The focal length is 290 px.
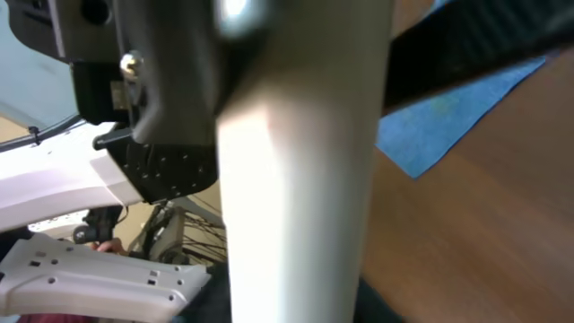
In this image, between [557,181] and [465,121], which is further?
[465,121]

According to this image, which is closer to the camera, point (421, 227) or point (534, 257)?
point (534, 257)

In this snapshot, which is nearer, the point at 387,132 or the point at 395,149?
the point at 395,149

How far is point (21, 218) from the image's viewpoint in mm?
220

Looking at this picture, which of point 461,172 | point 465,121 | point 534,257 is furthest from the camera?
point 465,121

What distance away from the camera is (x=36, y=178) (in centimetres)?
20.6

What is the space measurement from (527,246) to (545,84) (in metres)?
0.204

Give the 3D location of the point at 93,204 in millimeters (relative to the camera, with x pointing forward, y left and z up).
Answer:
(218, 143, -30)

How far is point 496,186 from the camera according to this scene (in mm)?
337

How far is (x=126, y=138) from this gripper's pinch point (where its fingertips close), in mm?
148

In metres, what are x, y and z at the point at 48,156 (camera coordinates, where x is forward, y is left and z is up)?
(0.211, 0.171, 0.005)

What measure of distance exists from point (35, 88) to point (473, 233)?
6.386 feet

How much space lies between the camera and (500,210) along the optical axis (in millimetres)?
321

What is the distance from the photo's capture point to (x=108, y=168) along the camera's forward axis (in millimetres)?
201

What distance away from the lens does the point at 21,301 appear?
26.3 centimetres

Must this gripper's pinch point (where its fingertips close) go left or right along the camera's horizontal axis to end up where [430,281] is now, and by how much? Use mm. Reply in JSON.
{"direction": "right", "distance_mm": 167}

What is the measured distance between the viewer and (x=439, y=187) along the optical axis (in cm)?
38.9

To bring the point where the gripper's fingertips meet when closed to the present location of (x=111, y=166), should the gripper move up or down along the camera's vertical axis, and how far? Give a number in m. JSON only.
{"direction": "up", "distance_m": 0.029}

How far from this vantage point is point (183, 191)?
20.9 centimetres

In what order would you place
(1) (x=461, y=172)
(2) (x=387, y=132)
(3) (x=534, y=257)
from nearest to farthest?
(3) (x=534, y=257)
(1) (x=461, y=172)
(2) (x=387, y=132)

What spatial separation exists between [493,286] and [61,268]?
426mm

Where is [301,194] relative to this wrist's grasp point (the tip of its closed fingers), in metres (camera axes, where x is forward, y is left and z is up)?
(-0.047, -0.003, 0.025)

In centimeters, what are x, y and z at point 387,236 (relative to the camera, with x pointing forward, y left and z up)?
(40.9, -14.2, -10.1)

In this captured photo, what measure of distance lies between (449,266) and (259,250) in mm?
347

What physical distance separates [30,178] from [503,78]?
52.9cm

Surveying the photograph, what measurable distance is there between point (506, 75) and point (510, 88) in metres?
0.026

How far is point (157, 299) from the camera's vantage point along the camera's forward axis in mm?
313
